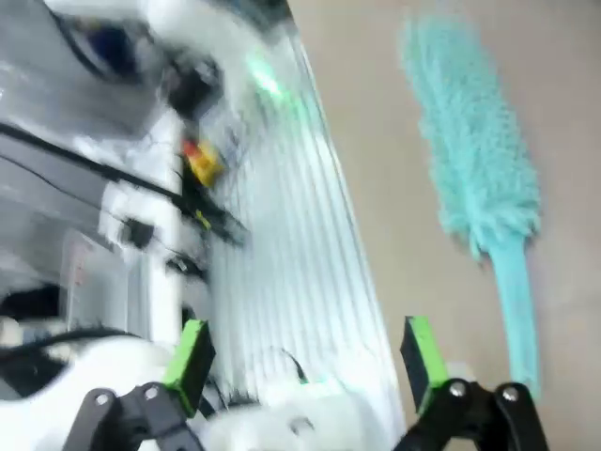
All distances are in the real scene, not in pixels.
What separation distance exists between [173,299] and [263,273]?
0.238 m

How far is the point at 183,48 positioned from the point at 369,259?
24.20 inches

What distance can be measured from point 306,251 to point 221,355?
0.332 metres

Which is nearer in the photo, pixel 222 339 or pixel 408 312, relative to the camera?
pixel 408 312

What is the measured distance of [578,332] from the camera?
22.6 centimetres

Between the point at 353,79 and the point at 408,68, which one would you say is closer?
the point at 408,68

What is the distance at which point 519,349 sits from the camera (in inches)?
9.92

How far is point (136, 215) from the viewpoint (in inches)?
40.38

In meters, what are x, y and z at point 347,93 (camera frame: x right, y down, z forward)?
(0.074, -0.218, 0.499)

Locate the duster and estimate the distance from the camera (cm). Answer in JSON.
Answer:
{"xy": [475, 160], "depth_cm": 31.3}

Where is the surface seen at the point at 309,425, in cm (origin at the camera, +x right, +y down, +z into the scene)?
(1.1, 24.3, 38.1)

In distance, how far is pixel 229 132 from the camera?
0.970m

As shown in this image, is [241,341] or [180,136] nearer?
[241,341]

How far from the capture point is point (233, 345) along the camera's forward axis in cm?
72.8

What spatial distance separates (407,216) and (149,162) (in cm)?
89.5

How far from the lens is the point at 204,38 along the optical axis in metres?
0.652

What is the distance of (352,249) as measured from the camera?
1.948ft

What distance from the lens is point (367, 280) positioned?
0.556m
